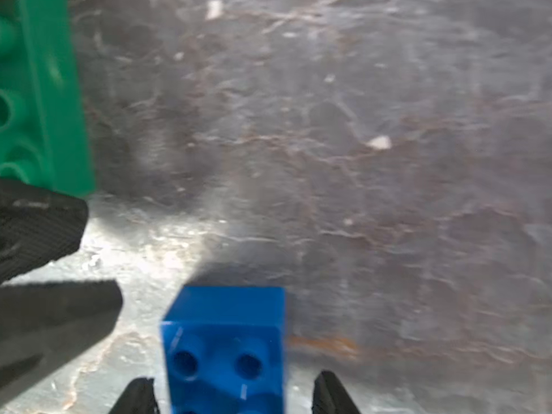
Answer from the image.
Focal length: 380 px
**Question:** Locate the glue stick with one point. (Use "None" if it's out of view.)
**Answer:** None

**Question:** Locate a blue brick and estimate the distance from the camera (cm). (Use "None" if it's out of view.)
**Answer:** (223, 362), 9.7 cm

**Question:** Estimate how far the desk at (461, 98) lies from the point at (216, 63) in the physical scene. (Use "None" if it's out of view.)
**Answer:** 6.1 cm

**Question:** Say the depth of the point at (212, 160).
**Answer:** 10.5 cm

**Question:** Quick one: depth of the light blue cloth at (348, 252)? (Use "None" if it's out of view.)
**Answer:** None

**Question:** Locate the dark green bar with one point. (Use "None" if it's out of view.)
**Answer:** (42, 69)

